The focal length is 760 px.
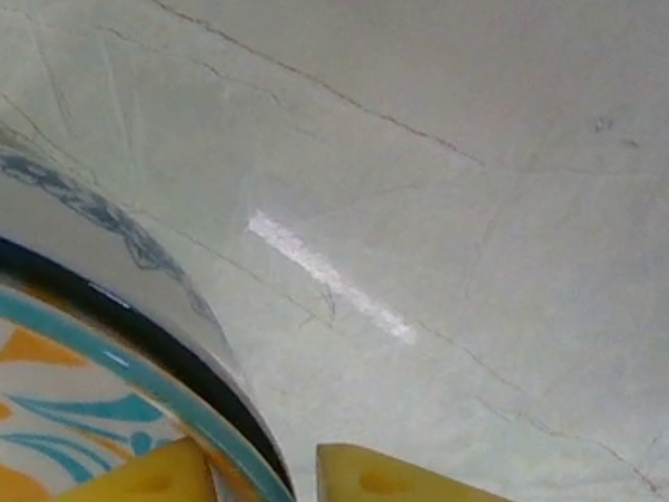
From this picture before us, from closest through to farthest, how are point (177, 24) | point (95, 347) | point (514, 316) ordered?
point (95, 347)
point (177, 24)
point (514, 316)

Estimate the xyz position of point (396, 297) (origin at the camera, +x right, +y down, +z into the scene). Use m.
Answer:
(0.012, 0.009, 0.150)

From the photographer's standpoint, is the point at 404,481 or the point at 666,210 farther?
the point at 666,210

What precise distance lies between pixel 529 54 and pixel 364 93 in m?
0.027

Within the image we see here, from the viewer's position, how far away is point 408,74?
12.3 centimetres

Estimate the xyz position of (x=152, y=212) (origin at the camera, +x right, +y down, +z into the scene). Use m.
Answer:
(-0.033, -0.007, 0.133)

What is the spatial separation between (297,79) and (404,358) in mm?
66

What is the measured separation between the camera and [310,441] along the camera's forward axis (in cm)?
17.3

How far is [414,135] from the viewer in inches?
5.11

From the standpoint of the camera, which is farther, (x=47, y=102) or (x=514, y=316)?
(x=514, y=316)

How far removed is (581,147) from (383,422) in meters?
0.074

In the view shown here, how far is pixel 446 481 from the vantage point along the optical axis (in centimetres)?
8.1

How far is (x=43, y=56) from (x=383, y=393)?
0.098 metres

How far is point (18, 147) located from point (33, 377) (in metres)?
0.039

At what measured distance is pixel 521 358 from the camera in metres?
0.163

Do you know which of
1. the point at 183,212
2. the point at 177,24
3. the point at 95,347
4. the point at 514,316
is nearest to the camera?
the point at 95,347

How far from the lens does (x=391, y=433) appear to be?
174mm

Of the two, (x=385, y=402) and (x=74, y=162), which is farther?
(x=385, y=402)

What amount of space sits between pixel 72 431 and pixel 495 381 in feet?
0.295

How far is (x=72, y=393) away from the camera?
0.114m

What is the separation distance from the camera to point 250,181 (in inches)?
5.18

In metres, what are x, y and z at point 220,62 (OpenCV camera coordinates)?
(-0.018, -0.030, 0.118)

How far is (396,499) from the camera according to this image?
0.252ft
